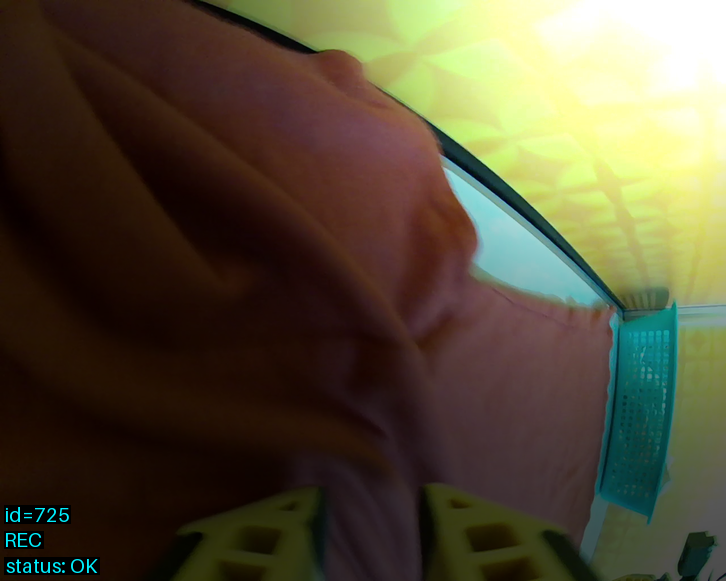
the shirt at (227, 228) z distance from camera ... 8.9 centimeters.
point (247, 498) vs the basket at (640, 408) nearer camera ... Point (247, 498).
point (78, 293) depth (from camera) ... 6.5 centimeters.
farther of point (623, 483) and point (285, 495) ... Point (623, 483).
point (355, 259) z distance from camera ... 12.2 centimeters.
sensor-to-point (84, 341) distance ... 6.5 centimeters.
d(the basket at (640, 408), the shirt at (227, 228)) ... 59.5 centimeters.
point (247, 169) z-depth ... 8.8 centimeters.
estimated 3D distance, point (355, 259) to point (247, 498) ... 8.0 centimeters.
